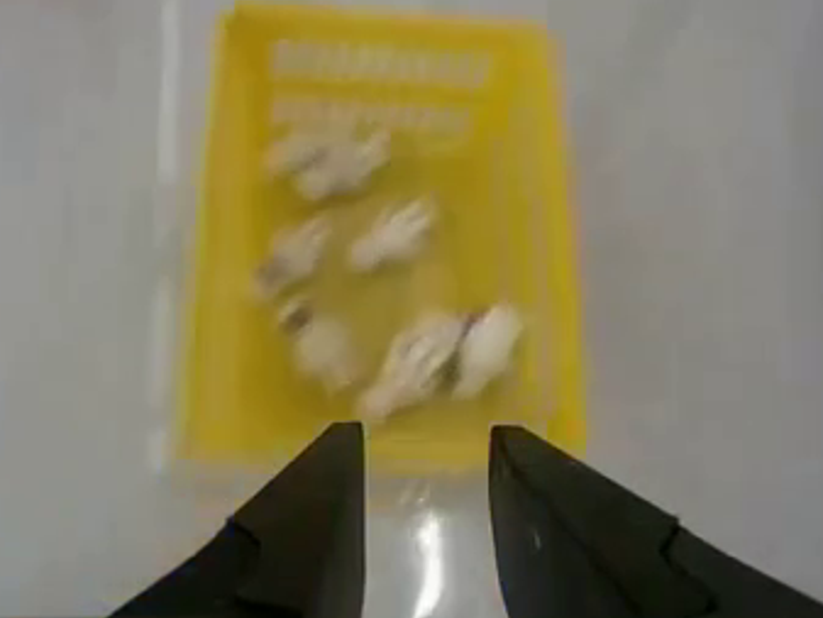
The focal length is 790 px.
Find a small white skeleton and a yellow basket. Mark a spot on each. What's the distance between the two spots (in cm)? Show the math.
Small white skeleton: pixel (391, 243), depth ≈ 28.0 cm
Yellow basket: pixel (440, 79), depth ≈ 28.1 cm
Offset across the image ≈ 6.1 cm
Depth offset = 28.1 - 28.0 = 0.1 cm
Straight-line distance = √(offset across the image² + depth offset²) = √(6.1² + 0.1²) = 6.1 cm
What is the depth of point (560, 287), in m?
0.235
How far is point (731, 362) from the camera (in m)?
0.291
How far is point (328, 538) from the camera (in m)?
0.072
